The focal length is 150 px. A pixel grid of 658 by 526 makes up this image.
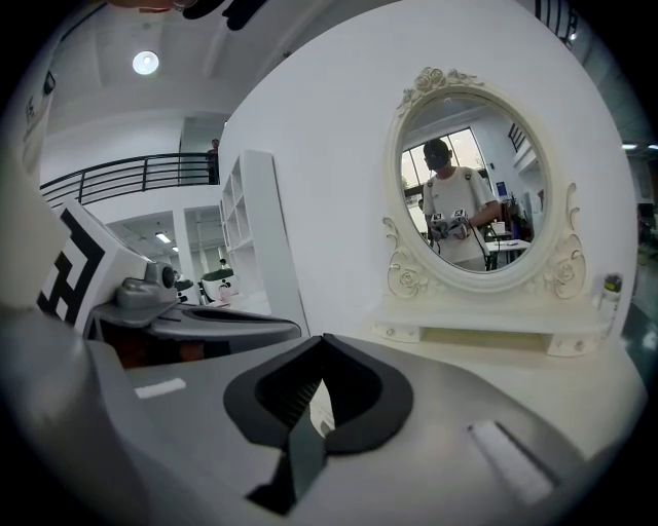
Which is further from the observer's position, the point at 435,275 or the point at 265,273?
the point at 265,273

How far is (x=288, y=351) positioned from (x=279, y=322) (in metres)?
0.038

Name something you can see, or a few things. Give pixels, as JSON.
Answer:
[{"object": "low shelf", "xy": [483, 334]}]

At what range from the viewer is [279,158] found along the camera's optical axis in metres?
0.979

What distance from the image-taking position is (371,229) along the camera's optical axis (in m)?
0.602

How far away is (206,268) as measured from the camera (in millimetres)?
3604

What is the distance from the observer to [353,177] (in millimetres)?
607

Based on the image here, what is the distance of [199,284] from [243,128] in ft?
7.414

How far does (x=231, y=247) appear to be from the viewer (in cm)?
139.7

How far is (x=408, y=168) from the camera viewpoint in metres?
0.444

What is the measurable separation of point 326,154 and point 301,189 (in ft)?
0.853

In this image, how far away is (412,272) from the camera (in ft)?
1.599

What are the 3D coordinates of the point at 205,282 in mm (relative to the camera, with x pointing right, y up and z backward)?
(-1739, -310, -1859)

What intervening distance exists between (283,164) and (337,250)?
2.412 ft

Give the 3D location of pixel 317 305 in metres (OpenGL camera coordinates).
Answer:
(-0.072, -0.296, -0.988)

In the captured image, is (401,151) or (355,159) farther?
(355,159)

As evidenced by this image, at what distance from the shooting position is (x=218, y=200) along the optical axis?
2.577 meters

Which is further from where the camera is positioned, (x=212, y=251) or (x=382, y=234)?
(x=212, y=251)
